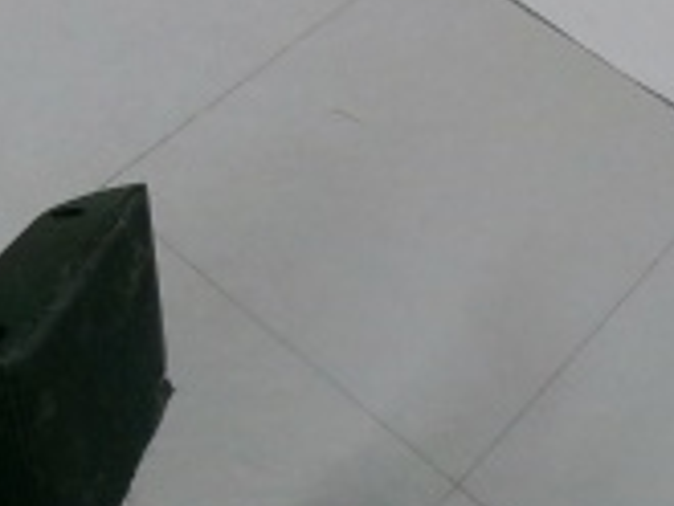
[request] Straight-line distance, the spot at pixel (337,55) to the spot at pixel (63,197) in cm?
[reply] 6.5 cm
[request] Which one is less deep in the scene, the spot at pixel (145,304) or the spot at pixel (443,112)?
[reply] the spot at pixel (145,304)
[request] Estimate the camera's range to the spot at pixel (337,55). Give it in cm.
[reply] 19.3 cm
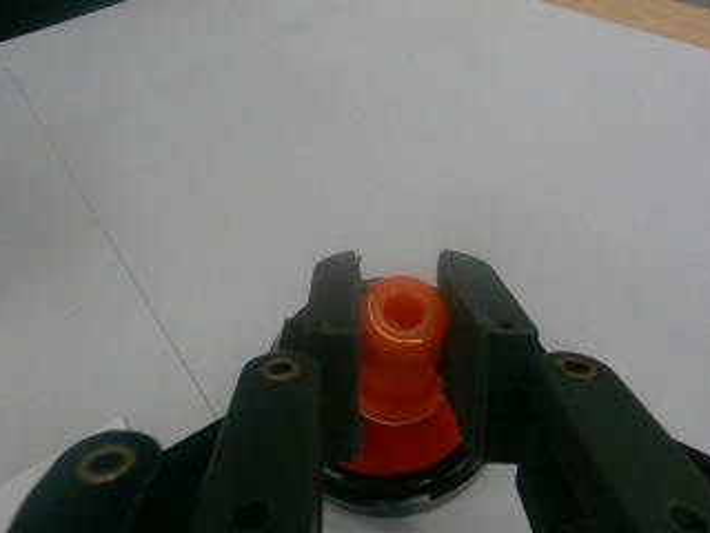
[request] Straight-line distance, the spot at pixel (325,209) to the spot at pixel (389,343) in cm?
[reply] 11.4 cm
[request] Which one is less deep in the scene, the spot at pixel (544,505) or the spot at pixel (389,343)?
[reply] the spot at pixel (544,505)
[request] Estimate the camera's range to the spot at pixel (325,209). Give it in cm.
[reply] 19.8 cm
